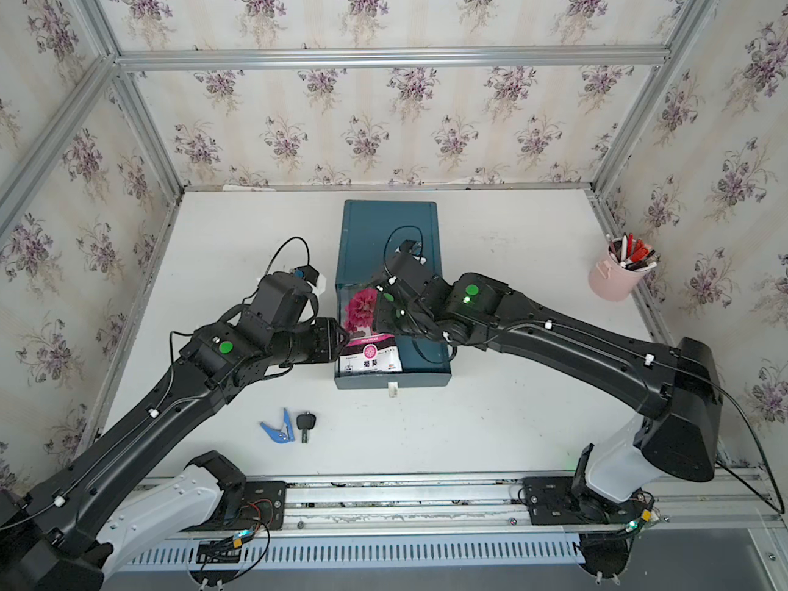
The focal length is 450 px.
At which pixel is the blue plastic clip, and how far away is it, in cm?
(285, 435), 80.1 cm
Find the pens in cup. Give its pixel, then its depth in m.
(632, 255), 0.969 m
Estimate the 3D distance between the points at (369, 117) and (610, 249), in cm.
63.0
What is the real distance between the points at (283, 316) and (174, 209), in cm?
80.5
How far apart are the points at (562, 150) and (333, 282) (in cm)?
76.9
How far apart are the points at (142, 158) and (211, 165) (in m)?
0.167
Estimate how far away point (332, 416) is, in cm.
84.0
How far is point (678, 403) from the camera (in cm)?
41.0
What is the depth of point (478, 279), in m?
0.542
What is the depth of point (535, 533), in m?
0.730
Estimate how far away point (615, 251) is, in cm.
96.1
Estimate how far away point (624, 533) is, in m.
0.719
